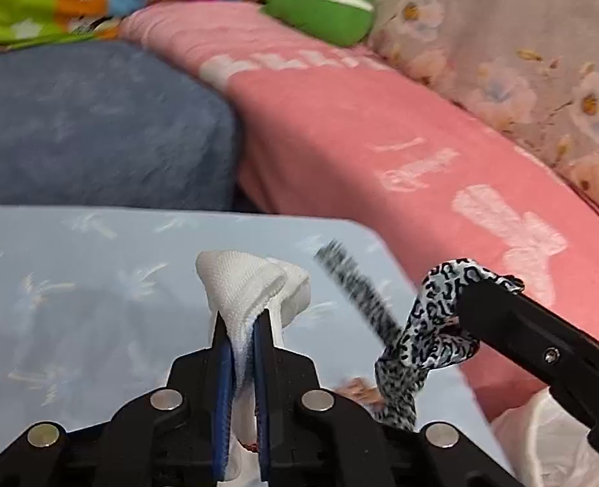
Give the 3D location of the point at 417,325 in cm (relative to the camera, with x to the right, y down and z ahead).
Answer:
(4.2, 2.9, 13.6)

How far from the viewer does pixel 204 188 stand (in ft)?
2.414

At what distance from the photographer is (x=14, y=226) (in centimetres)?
32.9

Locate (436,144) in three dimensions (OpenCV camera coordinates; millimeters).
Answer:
(274, -190, 744)

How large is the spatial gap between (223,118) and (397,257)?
0.389 m

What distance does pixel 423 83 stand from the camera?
1.133 m

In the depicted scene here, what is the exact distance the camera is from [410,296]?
18.50 inches

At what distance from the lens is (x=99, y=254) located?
0.348 metres

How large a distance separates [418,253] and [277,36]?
690 millimetres

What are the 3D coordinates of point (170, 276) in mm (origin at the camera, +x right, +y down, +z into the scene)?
(-120, 31, 362)

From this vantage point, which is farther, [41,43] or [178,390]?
[41,43]

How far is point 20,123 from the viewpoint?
453mm

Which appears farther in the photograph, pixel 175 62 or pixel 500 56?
pixel 500 56

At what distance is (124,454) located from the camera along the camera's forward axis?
60 mm

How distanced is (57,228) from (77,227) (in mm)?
22

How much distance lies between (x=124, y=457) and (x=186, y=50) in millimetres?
820

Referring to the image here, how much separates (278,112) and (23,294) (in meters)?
0.489

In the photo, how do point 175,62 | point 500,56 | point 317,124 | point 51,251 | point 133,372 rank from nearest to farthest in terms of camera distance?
1. point 133,372
2. point 51,251
3. point 317,124
4. point 175,62
5. point 500,56

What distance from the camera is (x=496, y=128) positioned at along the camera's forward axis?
1025mm

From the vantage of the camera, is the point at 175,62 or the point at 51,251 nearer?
the point at 51,251

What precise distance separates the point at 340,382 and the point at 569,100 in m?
0.968

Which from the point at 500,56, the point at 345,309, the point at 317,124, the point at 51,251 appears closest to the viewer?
the point at 51,251

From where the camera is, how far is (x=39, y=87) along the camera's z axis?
21.36 inches
